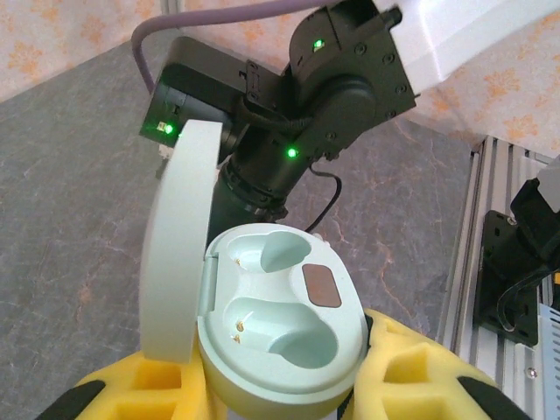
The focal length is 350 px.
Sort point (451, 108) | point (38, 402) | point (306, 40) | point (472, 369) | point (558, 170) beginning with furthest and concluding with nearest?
point (451, 108) > point (558, 170) > point (38, 402) > point (306, 40) > point (472, 369)

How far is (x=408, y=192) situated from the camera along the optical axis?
52.9 cm

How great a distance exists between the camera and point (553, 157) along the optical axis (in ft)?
2.08

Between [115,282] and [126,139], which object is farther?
[126,139]

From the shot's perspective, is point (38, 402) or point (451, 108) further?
point (451, 108)

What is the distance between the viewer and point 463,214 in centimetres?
51.7

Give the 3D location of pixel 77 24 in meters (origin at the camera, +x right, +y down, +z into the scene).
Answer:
(-0.355, -0.333, 0.610)

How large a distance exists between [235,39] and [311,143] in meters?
0.66

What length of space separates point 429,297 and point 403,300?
35 millimetres

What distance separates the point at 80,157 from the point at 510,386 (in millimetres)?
600

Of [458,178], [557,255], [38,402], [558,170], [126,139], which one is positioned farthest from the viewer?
[458,178]

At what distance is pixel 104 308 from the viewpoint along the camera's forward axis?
1.170 feet

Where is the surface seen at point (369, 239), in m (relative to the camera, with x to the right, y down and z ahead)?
(0.126, 0.038, 0.462)

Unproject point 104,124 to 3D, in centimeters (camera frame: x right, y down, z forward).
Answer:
(-26.7, -13.4, 53.3)

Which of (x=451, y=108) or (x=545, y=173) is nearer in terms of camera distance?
(x=545, y=173)

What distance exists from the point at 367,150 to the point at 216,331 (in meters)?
0.55

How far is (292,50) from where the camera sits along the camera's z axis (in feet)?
0.75

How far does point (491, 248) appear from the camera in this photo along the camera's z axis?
0.47 m

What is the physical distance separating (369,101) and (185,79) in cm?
10.7

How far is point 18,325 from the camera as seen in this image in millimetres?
335

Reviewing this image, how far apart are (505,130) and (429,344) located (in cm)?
72.0

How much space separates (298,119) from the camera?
0.701 feet

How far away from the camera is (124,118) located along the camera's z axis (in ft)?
1.80
